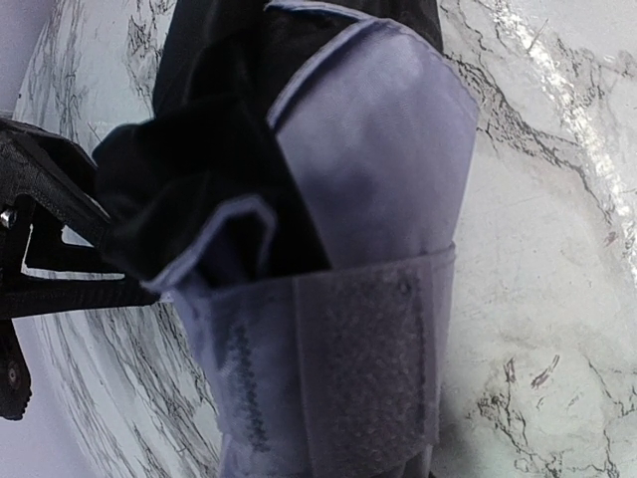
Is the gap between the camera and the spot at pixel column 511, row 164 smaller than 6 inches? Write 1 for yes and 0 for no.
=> 1
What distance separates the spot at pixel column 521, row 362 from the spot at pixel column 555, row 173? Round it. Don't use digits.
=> two inches
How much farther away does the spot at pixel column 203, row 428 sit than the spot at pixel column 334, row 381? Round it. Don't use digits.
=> four inches
